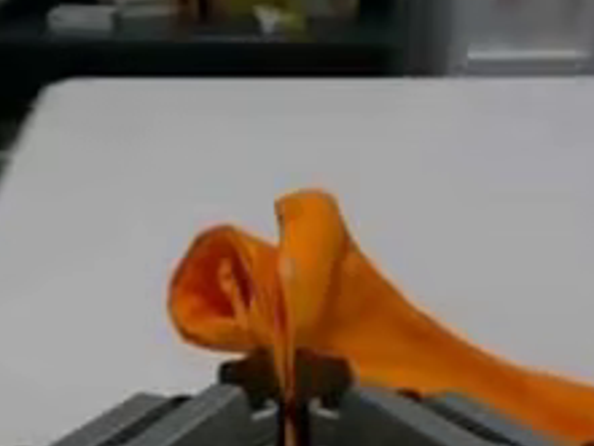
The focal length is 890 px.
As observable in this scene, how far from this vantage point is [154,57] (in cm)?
190.0

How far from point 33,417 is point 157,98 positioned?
0.328m

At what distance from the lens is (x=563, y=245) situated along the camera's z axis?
480mm

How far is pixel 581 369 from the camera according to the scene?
0.396m

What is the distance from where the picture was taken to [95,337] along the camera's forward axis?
406mm

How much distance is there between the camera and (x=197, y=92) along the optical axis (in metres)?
0.652

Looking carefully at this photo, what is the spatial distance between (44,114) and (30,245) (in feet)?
0.571

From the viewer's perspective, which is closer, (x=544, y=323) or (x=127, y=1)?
(x=544, y=323)

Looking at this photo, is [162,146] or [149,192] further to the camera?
[162,146]

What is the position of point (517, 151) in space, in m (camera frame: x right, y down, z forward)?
(0.139, -0.046, 0.576)

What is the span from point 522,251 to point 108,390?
22.9 cm

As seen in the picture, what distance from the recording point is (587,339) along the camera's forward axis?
41.4cm

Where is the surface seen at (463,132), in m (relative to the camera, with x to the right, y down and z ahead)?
(0.110, -0.061, 0.599)

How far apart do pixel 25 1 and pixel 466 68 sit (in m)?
0.963

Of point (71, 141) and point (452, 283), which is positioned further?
point (71, 141)

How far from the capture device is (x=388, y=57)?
173.1 centimetres

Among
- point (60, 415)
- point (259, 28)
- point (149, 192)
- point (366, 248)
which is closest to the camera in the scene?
point (60, 415)

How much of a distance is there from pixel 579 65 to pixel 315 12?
20.98 inches

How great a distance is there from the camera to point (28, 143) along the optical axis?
57.1 cm

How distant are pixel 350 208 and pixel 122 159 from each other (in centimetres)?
15.1

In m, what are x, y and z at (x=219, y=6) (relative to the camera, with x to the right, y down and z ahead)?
(-0.168, -0.460, 1.857)

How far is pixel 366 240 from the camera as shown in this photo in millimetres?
482

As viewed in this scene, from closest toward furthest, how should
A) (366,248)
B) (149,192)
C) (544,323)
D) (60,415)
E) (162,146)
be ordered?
(60,415), (544,323), (366,248), (149,192), (162,146)
